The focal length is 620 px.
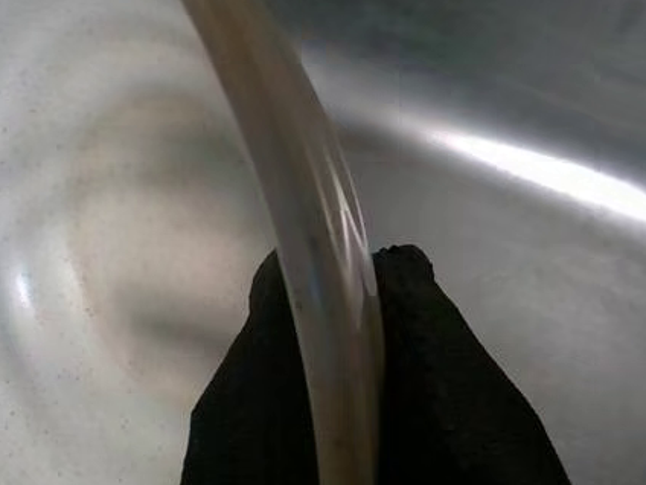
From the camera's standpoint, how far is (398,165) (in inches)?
11.54

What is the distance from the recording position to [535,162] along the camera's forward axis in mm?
280

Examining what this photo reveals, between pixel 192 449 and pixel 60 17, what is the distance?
0.095m

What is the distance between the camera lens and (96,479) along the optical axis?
0.515ft

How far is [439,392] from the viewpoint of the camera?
6.5 cm

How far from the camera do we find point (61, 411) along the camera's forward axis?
0.513 ft

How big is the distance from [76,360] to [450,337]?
4.61 inches

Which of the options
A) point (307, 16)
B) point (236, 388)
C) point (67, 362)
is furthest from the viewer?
point (307, 16)

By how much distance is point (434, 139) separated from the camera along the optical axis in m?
0.287

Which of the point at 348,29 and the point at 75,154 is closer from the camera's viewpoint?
the point at 75,154

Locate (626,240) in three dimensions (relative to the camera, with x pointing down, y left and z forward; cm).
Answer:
(-0.1, -13.7, 27.9)

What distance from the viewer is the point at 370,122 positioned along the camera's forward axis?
0.289 meters

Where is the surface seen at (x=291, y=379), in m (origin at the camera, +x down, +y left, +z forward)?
(0.015, 0.004, 0.067)

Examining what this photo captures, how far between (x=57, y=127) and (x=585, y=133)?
0.718 ft

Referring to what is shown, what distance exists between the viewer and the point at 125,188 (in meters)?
0.139

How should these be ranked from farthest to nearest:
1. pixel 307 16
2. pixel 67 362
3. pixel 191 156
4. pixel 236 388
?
pixel 307 16
pixel 67 362
pixel 191 156
pixel 236 388

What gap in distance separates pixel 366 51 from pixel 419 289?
0.209 metres

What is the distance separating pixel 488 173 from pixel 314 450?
0.244 m

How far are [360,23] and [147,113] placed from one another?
155 millimetres

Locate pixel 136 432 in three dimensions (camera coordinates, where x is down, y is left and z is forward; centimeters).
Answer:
(4.9, 4.8, 15.5)

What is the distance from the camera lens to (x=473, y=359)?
69mm

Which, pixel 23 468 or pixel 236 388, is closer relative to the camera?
pixel 236 388

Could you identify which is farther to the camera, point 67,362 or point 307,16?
point 307,16
